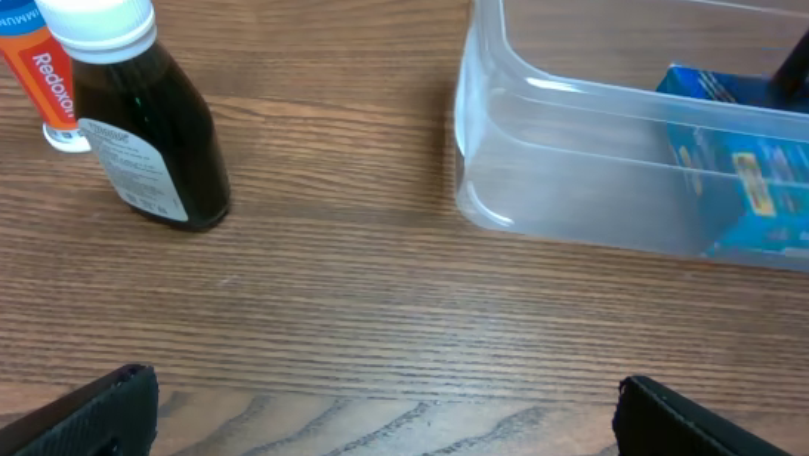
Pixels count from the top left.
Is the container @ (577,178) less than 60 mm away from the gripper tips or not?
no

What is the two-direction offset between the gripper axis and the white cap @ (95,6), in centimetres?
Aligning the claw with the white cap @ (95,6) in the gripper frame takes 8.2 cm to the left and 6.8 cm up.

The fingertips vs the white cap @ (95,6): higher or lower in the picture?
In the picture, the fingertips appear lower than the white cap @ (95,6).

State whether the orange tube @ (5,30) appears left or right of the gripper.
With the gripper as reference, the orange tube @ (5,30) sits to the left.

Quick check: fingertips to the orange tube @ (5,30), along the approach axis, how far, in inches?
The approach-axis offset between the TCP and the orange tube @ (5,30) is 5.1 in.

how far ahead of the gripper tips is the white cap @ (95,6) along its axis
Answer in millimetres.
The forward distance from the fingertips along the approach axis to the white cap @ (95,6) is 78 mm.

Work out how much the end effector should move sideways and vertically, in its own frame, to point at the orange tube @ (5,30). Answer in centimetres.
The alignment correction needed for the orange tube @ (5,30) in the gripper's frame is 14.8 cm to the left and 5.8 cm up.

